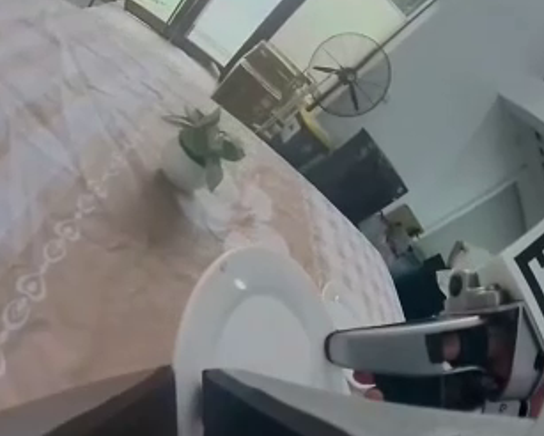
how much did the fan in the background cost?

can't tell from a photo

What depth does the camera see the plate at (x=263, y=325) at?

15.0 centimetres

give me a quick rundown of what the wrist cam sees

The view is tilted, looking across a table with a patterned cloth, with crockery and a small potted plant on it. Gripper parts show along the bottom edge, and a metallic device reaches in from the right. A fan and some boxy items are in the background near a pale wall.

The spot at pixel (x=208, y=401) — depth?

9.3 centimetres

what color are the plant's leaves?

green

In the actual world, the spot at pixel (x=155, y=158) is how far from the spot at pixel (x=284, y=373)?

23.6 centimetres

